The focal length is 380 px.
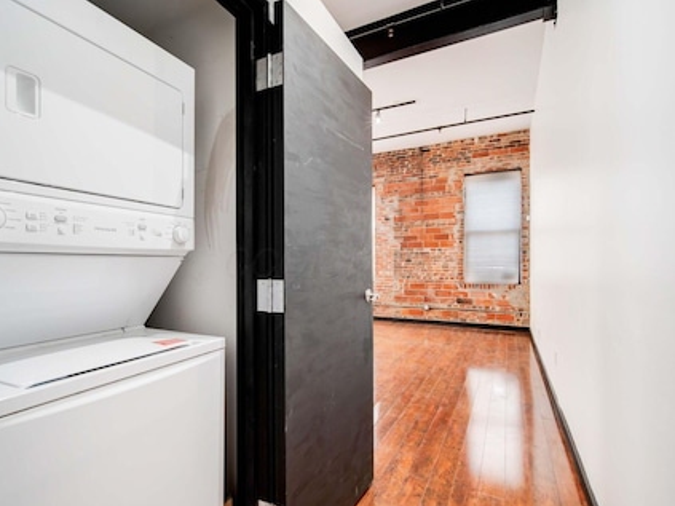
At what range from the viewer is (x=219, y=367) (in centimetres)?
134

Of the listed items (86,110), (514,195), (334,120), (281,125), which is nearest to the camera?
(86,110)

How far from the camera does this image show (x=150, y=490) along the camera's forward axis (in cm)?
107

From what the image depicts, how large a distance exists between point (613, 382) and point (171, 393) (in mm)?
1651

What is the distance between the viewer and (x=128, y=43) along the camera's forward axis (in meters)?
1.26

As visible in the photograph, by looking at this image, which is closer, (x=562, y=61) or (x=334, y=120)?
(x=334, y=120)

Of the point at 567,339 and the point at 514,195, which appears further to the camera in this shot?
the point at 514,195

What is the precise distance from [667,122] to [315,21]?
4.51 ft

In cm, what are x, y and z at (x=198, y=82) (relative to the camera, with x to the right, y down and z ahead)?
(-60, -72, 164)

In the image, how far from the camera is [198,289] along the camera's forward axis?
1.59 metres

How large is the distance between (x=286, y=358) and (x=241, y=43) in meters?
1.18

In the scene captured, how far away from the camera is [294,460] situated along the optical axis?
1.40 m

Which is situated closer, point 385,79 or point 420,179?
point 385,79

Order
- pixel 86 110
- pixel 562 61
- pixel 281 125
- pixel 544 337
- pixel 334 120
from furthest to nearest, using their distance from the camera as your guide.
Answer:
pixel 544 337 > pixel 562 61 > pixel 334 120 > pixel 281 125 > pixel 86 110

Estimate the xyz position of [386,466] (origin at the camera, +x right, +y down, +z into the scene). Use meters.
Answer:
(0.29, 1.28, 2.26)

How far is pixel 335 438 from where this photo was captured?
5.59ft

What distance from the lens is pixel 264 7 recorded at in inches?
54.4

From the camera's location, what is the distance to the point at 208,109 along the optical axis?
5.29ft

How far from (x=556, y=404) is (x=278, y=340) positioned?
267cm

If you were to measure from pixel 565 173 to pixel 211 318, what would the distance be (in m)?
2.55

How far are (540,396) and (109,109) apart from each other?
3.70m

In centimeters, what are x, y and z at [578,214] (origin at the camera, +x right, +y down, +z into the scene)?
(141, -22, 232)

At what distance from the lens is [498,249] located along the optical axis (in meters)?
6.40
